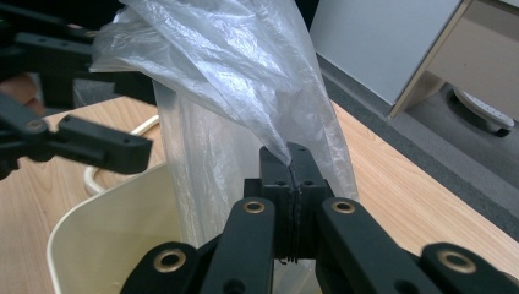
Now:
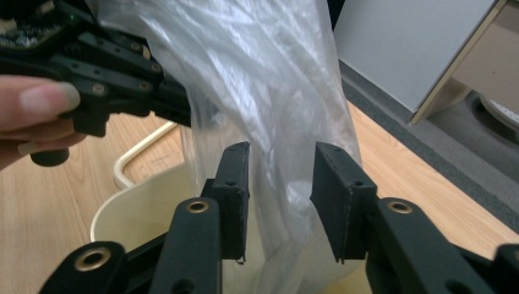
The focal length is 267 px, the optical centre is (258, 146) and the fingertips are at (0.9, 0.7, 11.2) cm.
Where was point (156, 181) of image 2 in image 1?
[129, 186]
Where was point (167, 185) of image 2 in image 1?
[140, 189]
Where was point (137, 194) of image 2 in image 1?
[108, 200]
